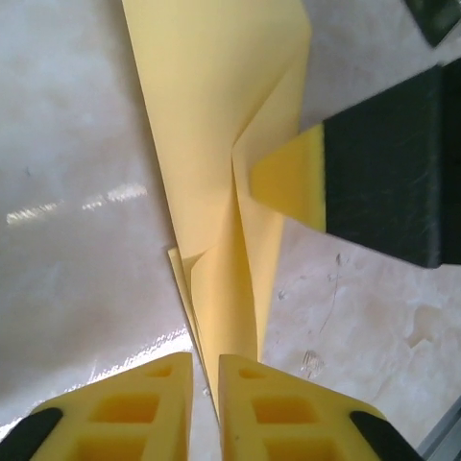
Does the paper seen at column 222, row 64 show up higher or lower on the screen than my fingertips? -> Higher.
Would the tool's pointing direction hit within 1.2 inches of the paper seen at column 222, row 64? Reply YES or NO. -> NO.
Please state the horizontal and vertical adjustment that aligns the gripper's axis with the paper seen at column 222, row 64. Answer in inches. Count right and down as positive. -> (0.2, -2.6)
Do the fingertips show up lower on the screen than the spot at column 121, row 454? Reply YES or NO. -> NO.
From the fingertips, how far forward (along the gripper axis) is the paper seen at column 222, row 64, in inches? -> 4.1
